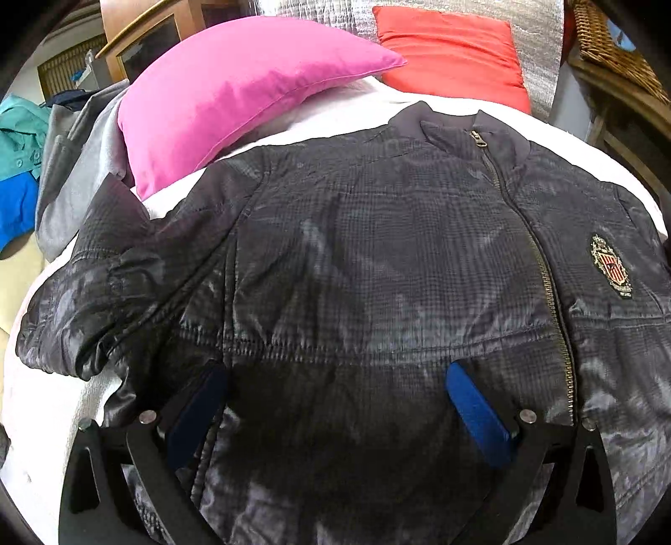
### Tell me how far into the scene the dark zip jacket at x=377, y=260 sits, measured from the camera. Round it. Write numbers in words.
Fourteen centimetres

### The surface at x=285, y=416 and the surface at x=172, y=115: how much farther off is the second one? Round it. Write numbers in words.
Eleven centimetres

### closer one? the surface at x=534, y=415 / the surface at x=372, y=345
The surface at x=534, y=415

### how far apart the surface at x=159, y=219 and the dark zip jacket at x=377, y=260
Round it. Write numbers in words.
Twenty-one centimetres

